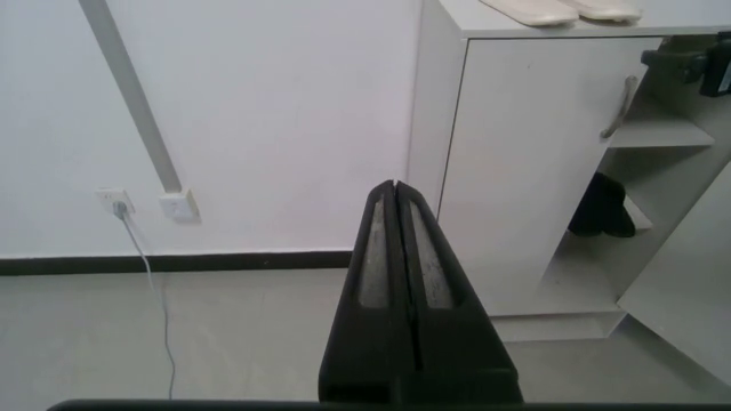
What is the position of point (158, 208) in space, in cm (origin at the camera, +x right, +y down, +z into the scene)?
(-61.6, -0.6, 111.1)

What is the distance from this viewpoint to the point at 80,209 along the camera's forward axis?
43.52 inches

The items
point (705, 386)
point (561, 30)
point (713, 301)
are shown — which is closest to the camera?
point (561, 30)

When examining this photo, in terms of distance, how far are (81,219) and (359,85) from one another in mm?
943

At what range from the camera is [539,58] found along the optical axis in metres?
0.531

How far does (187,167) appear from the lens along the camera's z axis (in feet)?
3.342

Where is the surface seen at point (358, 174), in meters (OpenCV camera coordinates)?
(-0.019, -0.102, 1.058)

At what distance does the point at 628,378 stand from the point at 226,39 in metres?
1.374

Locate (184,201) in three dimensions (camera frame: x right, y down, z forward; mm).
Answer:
(-511, -25, 1058)

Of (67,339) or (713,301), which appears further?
(67,339)

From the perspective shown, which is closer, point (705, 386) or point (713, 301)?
point (713, 301)

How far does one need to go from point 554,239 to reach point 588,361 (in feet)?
1.776

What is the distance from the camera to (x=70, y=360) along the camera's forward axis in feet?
3.538

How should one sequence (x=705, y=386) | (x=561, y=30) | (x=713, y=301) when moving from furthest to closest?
(x=705, y=386), (x=713, y=301), (x=561, y=30)

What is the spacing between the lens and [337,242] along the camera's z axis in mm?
1244

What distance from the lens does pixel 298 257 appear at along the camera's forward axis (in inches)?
49.79

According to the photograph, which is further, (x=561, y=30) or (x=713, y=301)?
(x=713, y=301)

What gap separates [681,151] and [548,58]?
54.9 centimetres

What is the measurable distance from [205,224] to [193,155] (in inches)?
10.10

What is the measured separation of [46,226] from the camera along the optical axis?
1146 mm

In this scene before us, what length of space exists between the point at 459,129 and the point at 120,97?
0.792m

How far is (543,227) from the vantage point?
781 mm

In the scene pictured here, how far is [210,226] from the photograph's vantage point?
1.172 metres
